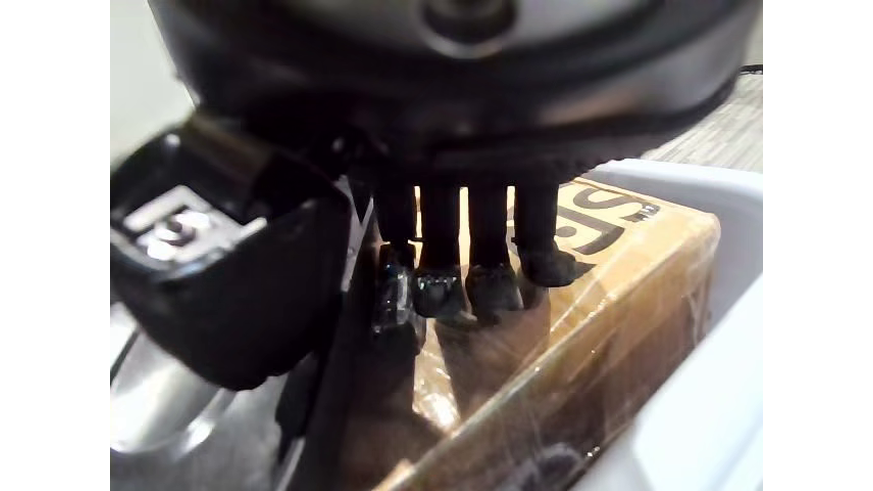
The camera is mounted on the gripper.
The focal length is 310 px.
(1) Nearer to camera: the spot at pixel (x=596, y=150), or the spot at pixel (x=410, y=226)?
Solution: Of the spot at pixel (x=410, y=226) and the spot at pixel (x=596, y=150), the one nearer the lens is the spot at pixel (x=596, y=150).
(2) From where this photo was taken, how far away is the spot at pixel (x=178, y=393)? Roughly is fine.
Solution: The spot at pixel (x=178, y=393) has a depth from the camera of 10 cm.
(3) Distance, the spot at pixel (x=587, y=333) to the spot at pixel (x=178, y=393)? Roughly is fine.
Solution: From the spot at pixel (x=587, y=333) to the spot at pixel (x=178, y=393) it is 14 cm.
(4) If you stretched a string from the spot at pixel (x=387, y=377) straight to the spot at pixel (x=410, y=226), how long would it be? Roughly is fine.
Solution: Taking depth into account, the spot at pixel (x=387, y=377) and the spot at pixel (x=410, y=226) are 5 cm apart.
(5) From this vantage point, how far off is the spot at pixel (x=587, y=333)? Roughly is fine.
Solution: Relative to the camera, the spot at pixel (x=587, y=333) sits at a depth of 10 cm.
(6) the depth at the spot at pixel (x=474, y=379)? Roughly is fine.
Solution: The camera sees the spot at pixel (x=474, y=379) at a depth of 9 cm.
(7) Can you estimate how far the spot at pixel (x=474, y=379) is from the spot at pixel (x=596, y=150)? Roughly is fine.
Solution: Straight-line distance, the spot at pixel (x=596, y=150) to the spot at pixel (x=474, y=379): 7 cm.
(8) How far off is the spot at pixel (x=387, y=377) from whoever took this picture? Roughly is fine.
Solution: The distance from the camera to the spot at pixel (x=387, y=377) is 9 cm.
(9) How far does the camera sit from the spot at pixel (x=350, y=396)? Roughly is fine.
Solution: The z-distance from the camera to the spot at pixel (x=350, y=396) is 8 cm.
